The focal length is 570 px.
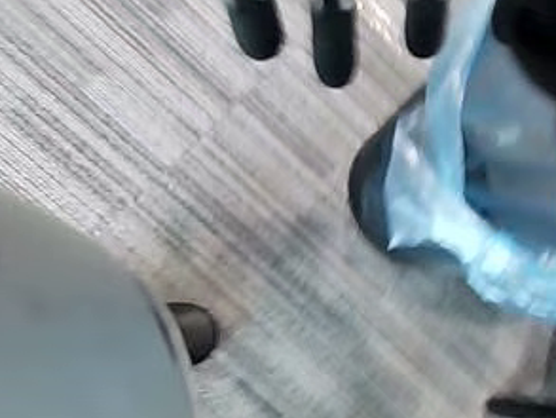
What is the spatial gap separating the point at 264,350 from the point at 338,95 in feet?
0.92

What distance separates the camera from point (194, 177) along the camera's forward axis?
58.3 centimetres

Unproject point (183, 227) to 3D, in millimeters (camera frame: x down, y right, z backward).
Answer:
(16, -88, -575)

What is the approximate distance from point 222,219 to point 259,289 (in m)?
0.08

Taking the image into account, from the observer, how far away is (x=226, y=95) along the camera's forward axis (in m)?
0.60

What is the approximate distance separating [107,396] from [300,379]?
45.4 centimetres

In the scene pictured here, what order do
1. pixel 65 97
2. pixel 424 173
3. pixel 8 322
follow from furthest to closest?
1. pixel 65 97
2. pixel 424 173
3. pixel 8 322

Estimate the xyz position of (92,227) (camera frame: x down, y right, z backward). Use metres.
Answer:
(0.015, -0.165, -0.561)

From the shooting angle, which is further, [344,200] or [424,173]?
[344,200]

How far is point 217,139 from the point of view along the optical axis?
59.3cm

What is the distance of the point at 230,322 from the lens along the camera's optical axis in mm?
574

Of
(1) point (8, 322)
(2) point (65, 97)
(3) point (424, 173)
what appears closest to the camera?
(1) point (8, 322)

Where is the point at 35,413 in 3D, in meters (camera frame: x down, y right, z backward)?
(0.043, -0.051, -0.137)

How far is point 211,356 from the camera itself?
56.6cm

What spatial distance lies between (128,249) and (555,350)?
1.594ft

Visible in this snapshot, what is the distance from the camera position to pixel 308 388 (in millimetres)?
580

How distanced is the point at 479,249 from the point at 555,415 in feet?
1.15

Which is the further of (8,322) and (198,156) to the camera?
(198,156)

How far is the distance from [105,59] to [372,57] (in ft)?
0.92

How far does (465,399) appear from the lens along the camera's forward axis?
2.009ft

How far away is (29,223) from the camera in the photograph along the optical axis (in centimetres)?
15.7

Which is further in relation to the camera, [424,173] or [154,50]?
[154,50]

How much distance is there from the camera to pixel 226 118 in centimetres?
59.8
